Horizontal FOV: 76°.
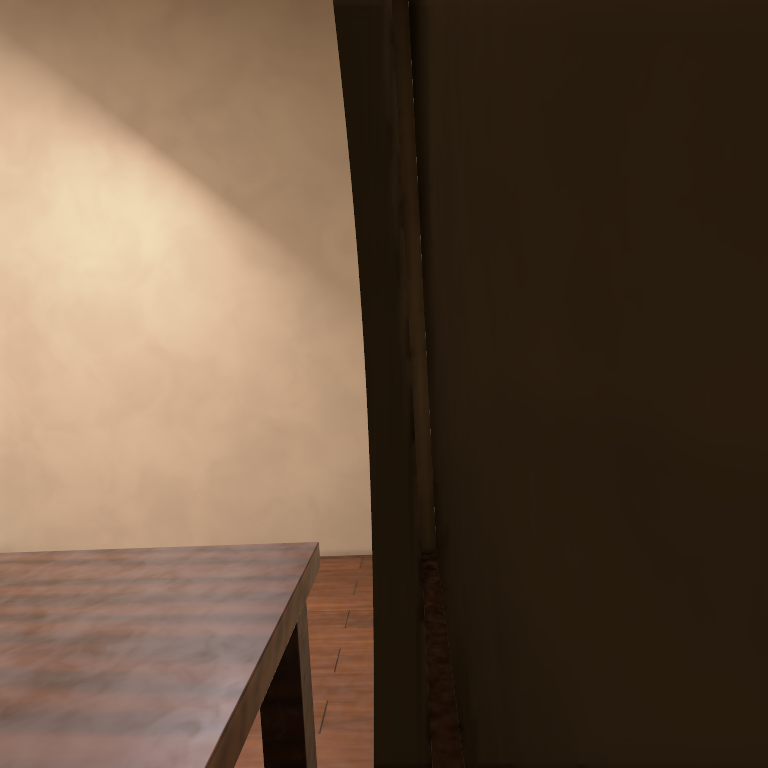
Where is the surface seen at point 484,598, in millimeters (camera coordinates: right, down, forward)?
(130, 277, 632)

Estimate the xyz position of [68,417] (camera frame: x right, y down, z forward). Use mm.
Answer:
(-1659, 176, 2571)

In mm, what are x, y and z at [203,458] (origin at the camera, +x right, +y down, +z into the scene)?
(-939, 388, 2543)

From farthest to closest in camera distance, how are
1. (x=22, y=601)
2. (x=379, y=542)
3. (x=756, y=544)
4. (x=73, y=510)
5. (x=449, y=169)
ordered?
1. (x=73, y=510)
2. (x=449, y=169)
3. (x=22, y=601)
4. (x=756, y=544)
5. (x=379, y=542)

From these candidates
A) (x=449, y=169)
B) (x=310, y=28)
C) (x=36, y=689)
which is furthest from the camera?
(x=310, y=28)

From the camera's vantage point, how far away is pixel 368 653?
1679 millimetres

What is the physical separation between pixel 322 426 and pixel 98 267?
1.42 metres

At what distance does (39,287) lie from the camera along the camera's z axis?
8.335ft

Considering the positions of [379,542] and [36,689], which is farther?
[36,689]

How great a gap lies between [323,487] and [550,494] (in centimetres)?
231.1

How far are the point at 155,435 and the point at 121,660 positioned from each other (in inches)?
90.44

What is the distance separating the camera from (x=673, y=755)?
15.9 centimetres

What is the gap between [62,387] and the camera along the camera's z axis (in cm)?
256.4

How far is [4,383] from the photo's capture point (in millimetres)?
2580

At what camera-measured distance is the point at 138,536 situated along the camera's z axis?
8.485 ft

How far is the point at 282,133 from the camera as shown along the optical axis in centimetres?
242.8

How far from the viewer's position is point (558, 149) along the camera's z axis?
242 millimetres

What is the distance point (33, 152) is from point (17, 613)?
2.79 m

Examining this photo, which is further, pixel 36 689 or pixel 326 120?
pixel 326 120

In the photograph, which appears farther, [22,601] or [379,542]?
[22,601]

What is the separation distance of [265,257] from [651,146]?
2.48m

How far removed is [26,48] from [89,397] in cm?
179.2

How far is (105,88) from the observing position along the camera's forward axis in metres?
2.46
